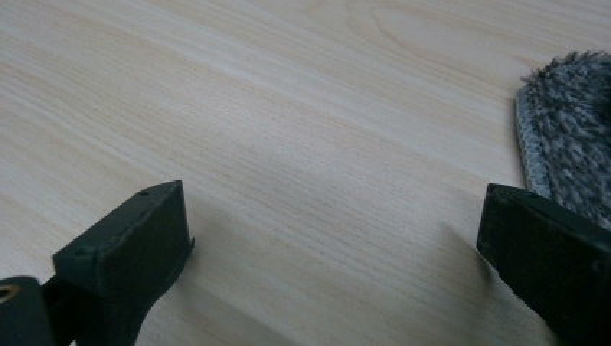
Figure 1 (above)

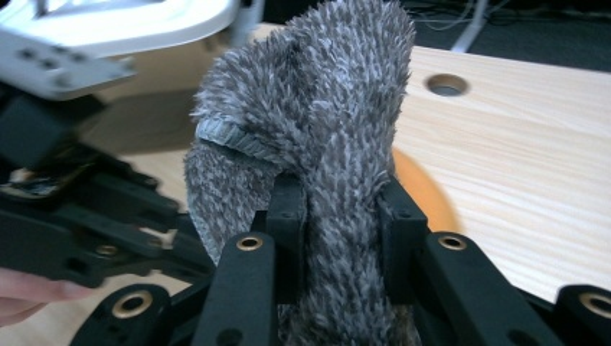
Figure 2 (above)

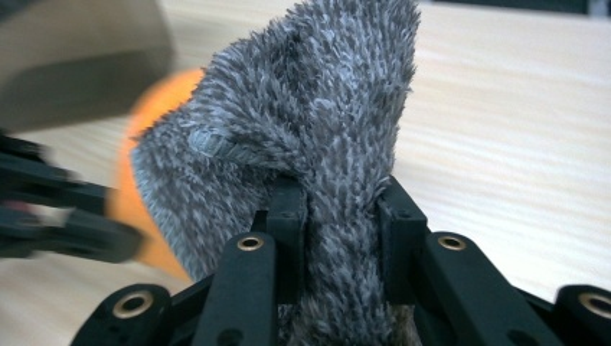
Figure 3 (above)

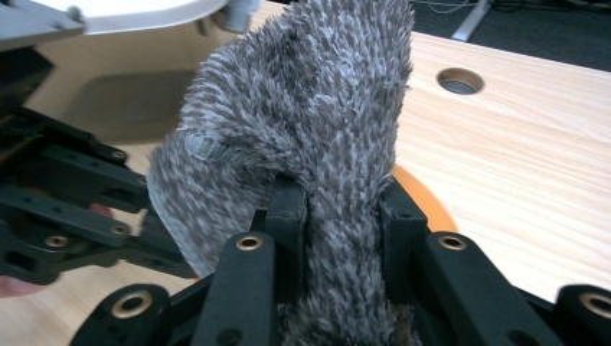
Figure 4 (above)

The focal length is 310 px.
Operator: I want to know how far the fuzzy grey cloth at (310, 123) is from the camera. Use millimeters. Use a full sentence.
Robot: The camera is separated from the fuzzy grey cloth at (310, 123) by 89 mm.
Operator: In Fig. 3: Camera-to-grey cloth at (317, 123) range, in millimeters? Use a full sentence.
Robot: The grey cloth at (317, 123) is at a depth of 87 mm.
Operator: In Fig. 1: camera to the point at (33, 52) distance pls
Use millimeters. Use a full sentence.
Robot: The camera's distance to the point at (33, 52) comes out to 137 mm.
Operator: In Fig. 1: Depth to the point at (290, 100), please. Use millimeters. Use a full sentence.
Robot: From where the picture was taken, the point at (290, 100) is about 128 mm away.
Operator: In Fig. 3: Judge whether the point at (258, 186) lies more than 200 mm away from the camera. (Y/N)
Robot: N.
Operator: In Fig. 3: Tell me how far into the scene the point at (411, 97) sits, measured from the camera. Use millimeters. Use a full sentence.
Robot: Relative to the camera, the point at (411, 97) sits at a depth of 288 mm.
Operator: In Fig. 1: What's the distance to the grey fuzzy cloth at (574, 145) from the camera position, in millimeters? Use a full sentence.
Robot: The z-distance from the camera to the grey fuzzy cloth at (574, 145) is 106 mm.
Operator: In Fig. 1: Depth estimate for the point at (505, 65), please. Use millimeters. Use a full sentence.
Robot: From the look of it, the point at (505, 65) is 140 mm from the camera.
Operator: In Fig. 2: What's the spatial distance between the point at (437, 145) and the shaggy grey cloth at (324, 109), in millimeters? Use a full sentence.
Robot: Going straight from the point at (437, 145) to the shaggy grey cloth at (324, 109) covers 255 mm.
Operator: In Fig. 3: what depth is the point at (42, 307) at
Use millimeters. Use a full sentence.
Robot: The distance from the camera to the point at (42, 307) is 196 mm.
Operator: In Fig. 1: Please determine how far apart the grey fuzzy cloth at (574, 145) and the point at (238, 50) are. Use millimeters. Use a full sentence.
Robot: The segment joining the grey fuzzy cloth at (574, 145) and the point at (238, 50) has a length of 134 mm.
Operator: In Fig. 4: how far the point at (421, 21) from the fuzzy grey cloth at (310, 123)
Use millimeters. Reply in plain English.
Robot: Straight-line distance, the point at (421, 21) to the fuzzy grey cloth at (310, 123): 1898 mm.
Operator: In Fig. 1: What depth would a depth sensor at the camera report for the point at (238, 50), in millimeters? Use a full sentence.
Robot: The scene depth at the point at (238, 50) is 140 mm.
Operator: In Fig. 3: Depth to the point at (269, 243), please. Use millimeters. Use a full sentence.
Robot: The camera sees the point at (269, 243) at a depth of 72 mm.
